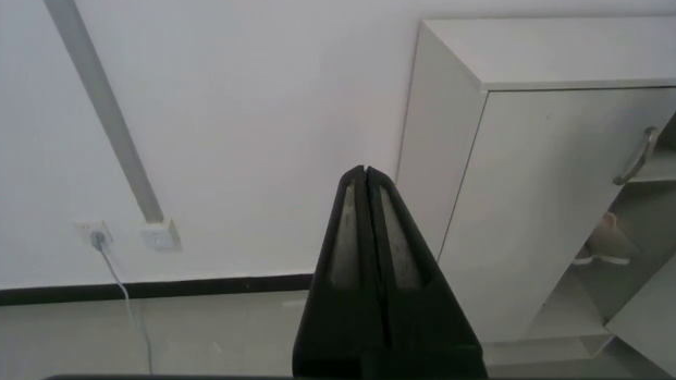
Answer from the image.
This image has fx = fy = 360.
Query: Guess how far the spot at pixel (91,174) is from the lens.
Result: 722 millimeters
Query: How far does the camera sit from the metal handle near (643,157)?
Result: 452 millimeters
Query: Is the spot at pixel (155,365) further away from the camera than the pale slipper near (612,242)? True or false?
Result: true
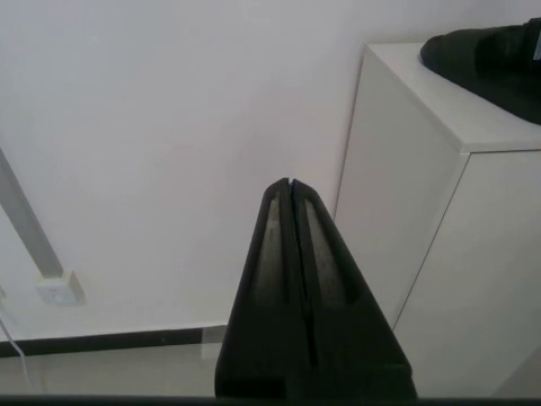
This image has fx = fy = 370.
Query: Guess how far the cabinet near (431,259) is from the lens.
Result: 369 millimeters
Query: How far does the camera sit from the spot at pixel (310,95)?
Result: 542 millimeters
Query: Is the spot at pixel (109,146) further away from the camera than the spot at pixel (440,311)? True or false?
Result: true
